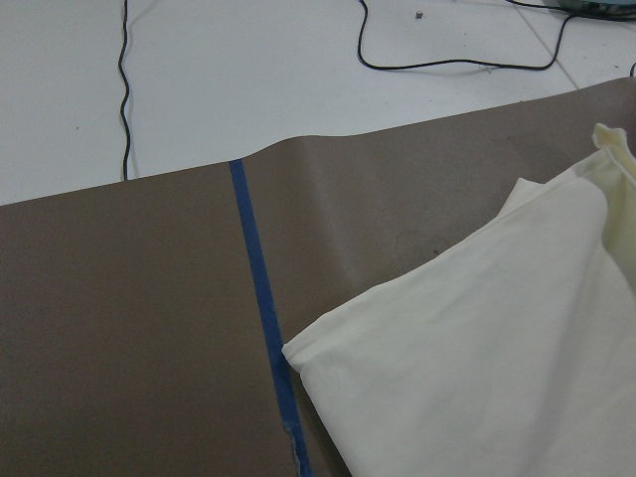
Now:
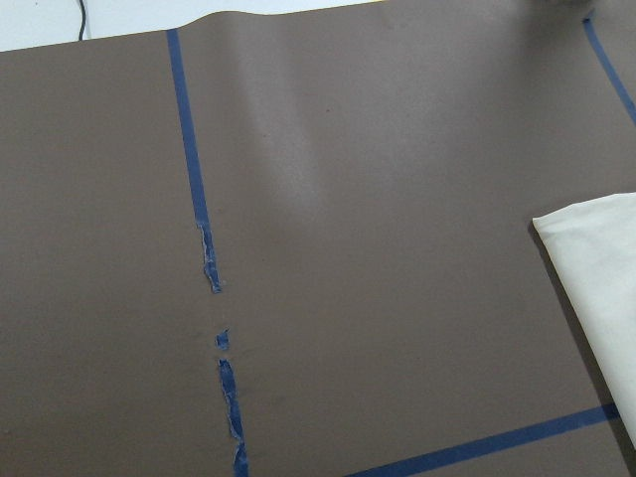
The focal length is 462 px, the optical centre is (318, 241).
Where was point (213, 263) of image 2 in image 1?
out of view
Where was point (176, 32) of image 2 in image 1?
[241, 163]
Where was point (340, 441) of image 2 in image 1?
out of view
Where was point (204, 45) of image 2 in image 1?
[274, 176]
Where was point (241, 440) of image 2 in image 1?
out of view
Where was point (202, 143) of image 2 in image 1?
[282, 304]
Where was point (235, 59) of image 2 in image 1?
[313, 191]
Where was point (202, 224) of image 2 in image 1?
[290, 423]
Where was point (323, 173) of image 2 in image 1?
[443, 338]
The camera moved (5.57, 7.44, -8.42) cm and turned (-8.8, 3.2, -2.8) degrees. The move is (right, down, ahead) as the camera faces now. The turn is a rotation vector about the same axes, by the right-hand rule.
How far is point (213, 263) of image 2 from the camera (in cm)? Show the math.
Same point in image 1: out of view, so can't triangulate
Estimated depth ~ 34.9 cm
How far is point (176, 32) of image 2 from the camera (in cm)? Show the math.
Same point in image 1: (241, 163)
Lens distortion: small
Corrected for the turn = (241, 163) rotated by (8.8, -3.2, 2.8) degrees = (216, 82)
Parallax in y = 82 - 32 = 50 px
Pixels from centre = 82 - 241 = -159 px
Depth = (focal length * move down - pixels from centre * move ahead) / parallax = (462 * 7.44 - (-159) * (-8.42)) / 50 = (3437.28 - 1338.78) / 50 = 2098.5 / 50 = 42.0 cm
